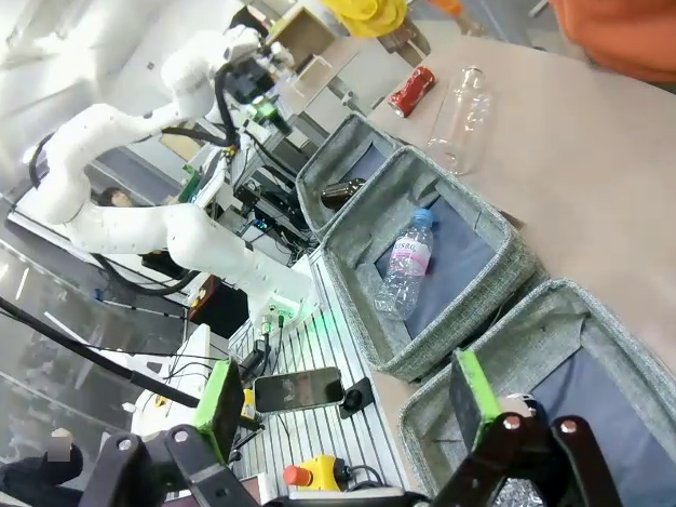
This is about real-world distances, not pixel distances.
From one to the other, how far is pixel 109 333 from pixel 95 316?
0.704 ft

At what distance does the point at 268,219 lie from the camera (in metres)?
2.524

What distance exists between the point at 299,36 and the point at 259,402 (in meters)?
2.264

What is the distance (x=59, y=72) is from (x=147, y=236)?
10.924ft

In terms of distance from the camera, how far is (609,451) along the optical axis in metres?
0.255

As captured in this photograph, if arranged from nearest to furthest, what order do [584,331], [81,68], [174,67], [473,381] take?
[473,381], [584,331], [174,67], [81,68]

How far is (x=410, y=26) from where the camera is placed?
6.871 feet

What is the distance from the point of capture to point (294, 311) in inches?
39.13

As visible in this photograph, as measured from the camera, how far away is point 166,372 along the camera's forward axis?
1147 mm

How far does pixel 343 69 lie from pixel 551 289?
2002mm

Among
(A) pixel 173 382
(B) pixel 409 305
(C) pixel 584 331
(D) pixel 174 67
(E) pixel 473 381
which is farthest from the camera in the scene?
(A) pixel 173 382

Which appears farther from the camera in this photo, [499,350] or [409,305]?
[409,305]

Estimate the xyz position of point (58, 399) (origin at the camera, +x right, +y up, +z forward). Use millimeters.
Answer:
(-2169, -1121, 2347)

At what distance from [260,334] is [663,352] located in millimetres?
900

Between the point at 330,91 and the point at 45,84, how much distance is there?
8.915 ft

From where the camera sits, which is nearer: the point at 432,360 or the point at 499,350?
the point at 499,350

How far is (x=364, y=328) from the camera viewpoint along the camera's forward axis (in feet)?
1.606

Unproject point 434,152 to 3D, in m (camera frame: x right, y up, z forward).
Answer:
(0.180, 0.187, 0.699)

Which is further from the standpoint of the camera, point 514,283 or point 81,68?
point 81,68

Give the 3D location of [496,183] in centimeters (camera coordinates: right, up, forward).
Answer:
(23.6, 10.5, 54.7)

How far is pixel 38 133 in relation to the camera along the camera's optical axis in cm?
306.1

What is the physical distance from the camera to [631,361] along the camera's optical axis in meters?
0.276

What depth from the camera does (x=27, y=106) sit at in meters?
2.517
